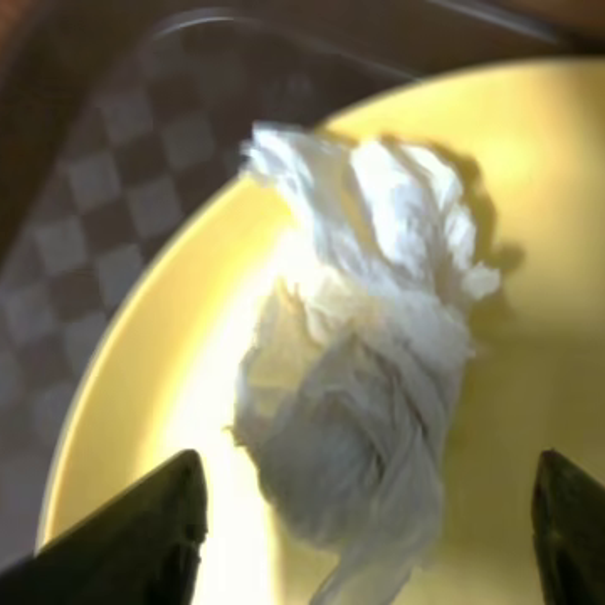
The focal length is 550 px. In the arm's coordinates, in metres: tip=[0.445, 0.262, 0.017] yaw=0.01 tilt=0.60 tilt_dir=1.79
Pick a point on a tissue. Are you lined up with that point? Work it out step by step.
Tissue: pixel (355, 360)
Spot straight below the gripper: (362, 500)
Error right in the picture ≈ -0.001 m
Error up in the picture ≈ 0.024 m
Picture right, in the arm's axes = (cos(yaw), sin(yaw)) = (cos(0.01), sin(0.01)) = (1.000, 0.010)
Picture up, in the arm's axes = (-sin(yaw), cos(yaw)) = (-0.010, 1.000)
Move = error right × picture right + error up × picture up = -0.001 × (1.000, 0.010) + 0.024 × (-0.010, 1.000) = (-0.001, 0.024) m
Goal = tip + move = (0.445, 0.262) + (-0.001, 0.024) = (0.444, 0.286) m
Length of the move = √((-0.001)² + 0.024²) = 0.024 m
Lined up (within 0.02 m)? 0.024 ≥ 0.02, so no
